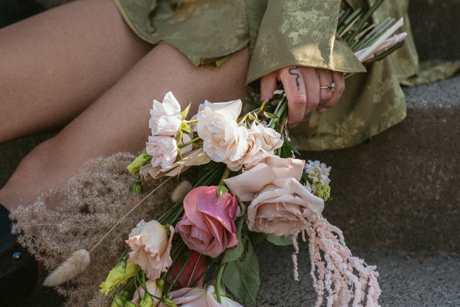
Prompt: The cream rose at [276, 196]: how wide?
Response: roughly 9.1 centimetres

